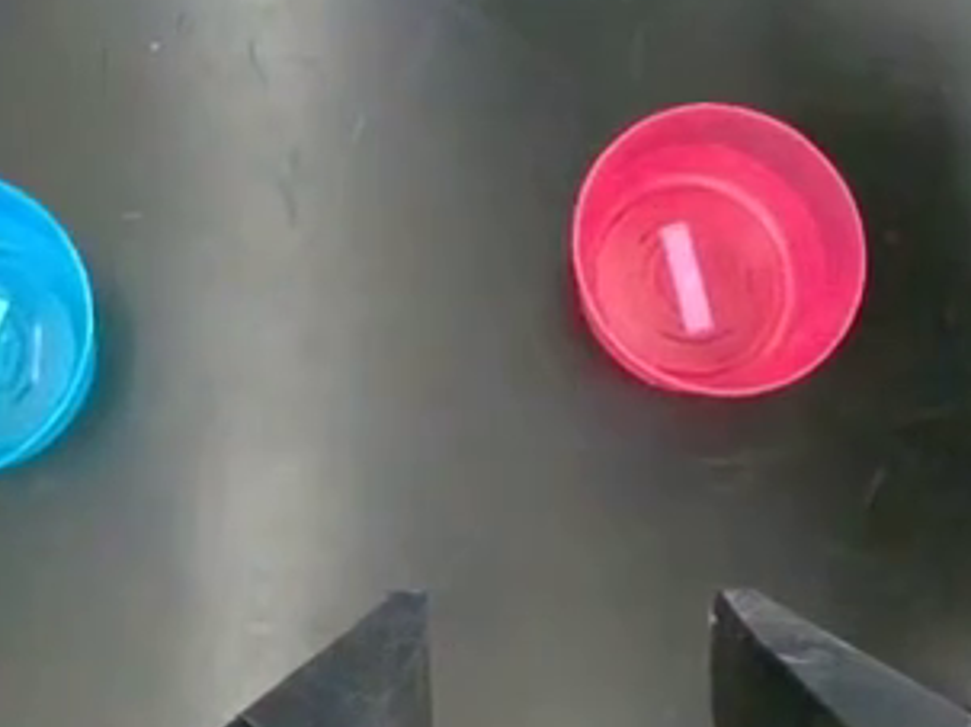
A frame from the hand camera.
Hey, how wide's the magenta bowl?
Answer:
about 0.116 m
